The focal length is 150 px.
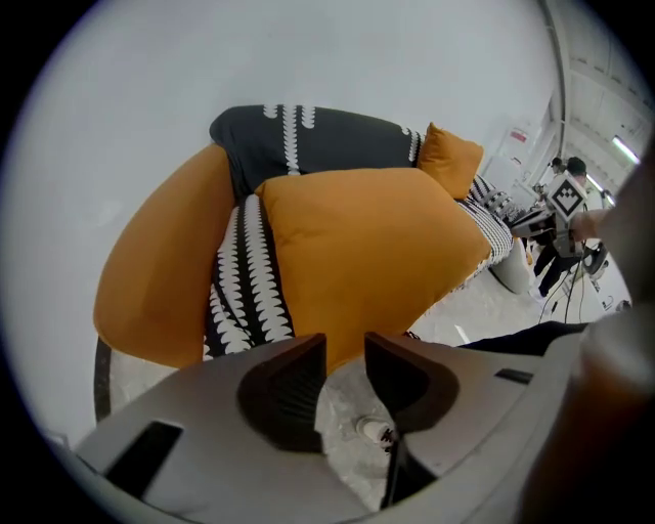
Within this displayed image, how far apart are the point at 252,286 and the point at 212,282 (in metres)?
0.076

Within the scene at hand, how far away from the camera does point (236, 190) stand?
43.3 cm

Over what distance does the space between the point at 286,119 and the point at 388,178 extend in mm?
403

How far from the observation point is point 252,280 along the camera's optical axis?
0.250 metres

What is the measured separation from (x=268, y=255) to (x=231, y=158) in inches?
14.40

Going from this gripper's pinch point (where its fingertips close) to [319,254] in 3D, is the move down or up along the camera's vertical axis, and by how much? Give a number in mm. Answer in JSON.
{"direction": "up", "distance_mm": 58}

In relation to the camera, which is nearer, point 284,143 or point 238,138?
point 238,138

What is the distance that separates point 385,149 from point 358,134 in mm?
149

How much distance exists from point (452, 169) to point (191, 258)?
0.962 meters

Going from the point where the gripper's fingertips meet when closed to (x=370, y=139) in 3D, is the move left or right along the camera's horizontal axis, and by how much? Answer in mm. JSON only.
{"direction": "right", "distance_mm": 139}

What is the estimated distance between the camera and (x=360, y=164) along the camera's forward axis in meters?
0.579

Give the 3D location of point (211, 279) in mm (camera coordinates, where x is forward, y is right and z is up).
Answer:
(230, -221, -39)

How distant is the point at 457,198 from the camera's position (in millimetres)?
722

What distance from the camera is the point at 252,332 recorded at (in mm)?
203

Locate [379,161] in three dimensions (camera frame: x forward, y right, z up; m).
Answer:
(0.600, 0.193, 0.427)

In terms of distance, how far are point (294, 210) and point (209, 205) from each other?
201mm

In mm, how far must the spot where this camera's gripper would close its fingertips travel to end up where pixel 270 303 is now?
167

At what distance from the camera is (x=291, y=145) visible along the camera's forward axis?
1.454ft

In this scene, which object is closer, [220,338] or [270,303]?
[220,338]

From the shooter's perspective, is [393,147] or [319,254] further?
[393,147]

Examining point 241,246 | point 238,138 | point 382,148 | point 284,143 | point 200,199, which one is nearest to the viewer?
point 200,199

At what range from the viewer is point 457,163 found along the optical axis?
1.795ft

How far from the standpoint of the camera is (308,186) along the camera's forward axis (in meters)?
0.263

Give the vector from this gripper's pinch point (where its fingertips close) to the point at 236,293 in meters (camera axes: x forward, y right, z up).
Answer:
(0.122, -0.174, -0.007)

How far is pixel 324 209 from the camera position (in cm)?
23.3

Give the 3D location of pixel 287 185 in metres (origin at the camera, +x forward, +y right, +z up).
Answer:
(0.266, -0.090, 0.135)

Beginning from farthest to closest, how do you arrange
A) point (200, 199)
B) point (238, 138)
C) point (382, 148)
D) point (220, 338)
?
point (382, 148) → point (238, 138) → point (200, 199) → point (220, 338)
